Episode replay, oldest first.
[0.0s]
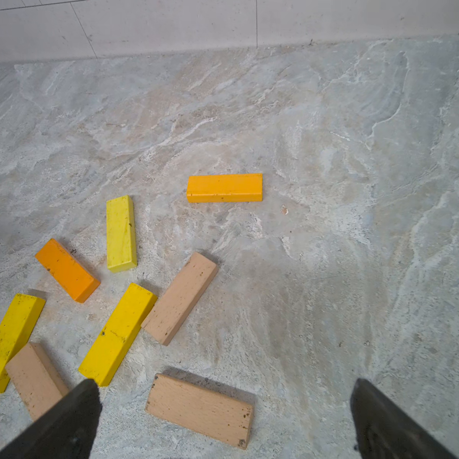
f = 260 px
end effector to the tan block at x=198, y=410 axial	0.07 meters
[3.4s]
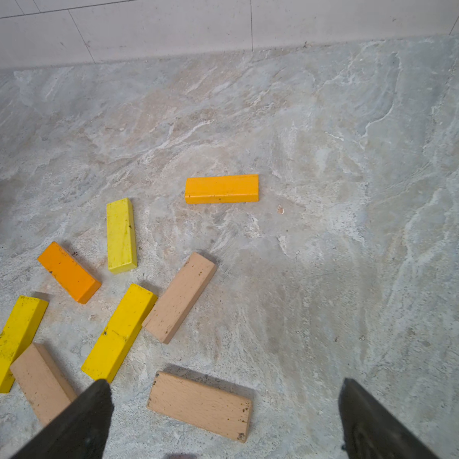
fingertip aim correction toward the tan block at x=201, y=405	Left by 0.02 meters, then down by 0.13 meters
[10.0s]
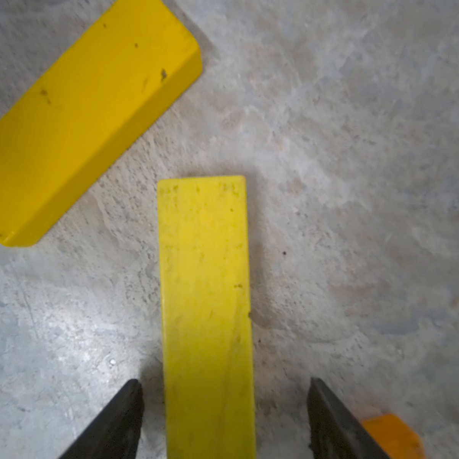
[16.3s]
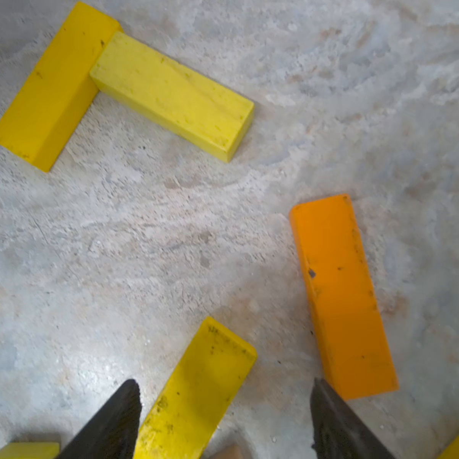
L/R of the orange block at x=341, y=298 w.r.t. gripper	Right
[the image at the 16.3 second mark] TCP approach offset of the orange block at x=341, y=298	0.04 meters
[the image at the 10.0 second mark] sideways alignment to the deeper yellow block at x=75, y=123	Left by 0.05 meters
